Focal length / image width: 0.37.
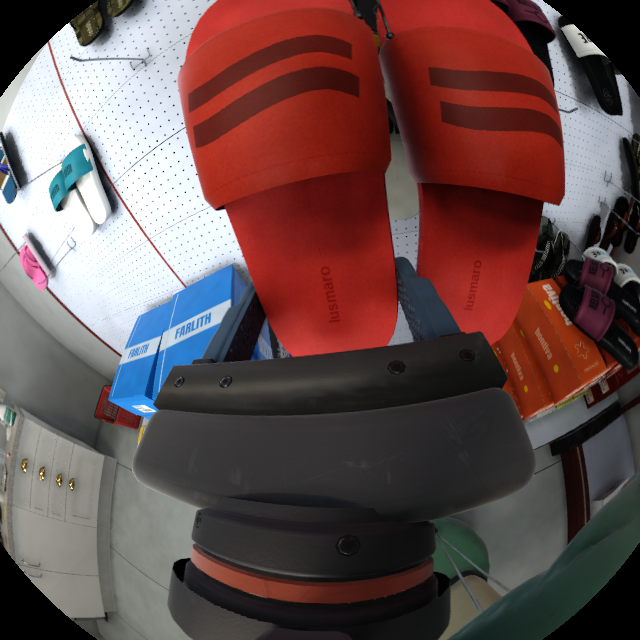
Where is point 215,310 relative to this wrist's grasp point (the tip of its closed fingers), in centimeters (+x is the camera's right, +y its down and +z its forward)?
(-23.2, 0.5, 32.6)

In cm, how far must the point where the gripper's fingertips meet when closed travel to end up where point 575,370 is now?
50.1

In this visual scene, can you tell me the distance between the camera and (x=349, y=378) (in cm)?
5.9

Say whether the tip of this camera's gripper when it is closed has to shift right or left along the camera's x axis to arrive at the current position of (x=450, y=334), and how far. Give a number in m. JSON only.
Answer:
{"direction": "right", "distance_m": 0.043}

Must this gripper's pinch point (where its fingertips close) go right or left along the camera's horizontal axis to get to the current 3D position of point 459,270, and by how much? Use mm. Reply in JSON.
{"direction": "right", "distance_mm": 86}

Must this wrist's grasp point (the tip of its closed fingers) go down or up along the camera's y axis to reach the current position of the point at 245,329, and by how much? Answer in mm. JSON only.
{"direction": "down", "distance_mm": 30}

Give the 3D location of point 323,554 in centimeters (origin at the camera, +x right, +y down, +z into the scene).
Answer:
(0.1, 3.6, 2.3)

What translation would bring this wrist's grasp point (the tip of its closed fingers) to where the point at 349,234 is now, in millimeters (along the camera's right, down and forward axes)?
(11, -20, -31)

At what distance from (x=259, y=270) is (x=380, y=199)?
0.08 meters

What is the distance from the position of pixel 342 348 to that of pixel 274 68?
0.522 ft

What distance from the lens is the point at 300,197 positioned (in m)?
0.11

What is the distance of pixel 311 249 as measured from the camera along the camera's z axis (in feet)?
0.41

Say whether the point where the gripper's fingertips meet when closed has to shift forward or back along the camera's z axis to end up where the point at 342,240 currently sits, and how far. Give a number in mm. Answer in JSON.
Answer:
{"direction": "back", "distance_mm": 29}

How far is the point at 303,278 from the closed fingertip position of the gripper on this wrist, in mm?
21

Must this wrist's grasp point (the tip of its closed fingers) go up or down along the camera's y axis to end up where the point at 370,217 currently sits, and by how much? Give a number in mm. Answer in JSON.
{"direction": "up", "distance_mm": 28}

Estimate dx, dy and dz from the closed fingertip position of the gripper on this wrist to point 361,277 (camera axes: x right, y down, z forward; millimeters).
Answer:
(19, 1, -18)

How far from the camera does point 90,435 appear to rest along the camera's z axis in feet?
3.91

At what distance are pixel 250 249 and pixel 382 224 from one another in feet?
0.24

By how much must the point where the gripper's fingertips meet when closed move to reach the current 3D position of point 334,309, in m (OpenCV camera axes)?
(0.004, 0.019, -0.006)

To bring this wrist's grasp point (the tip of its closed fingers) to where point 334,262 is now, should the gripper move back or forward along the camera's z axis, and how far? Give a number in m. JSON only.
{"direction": "back", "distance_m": 0.022}
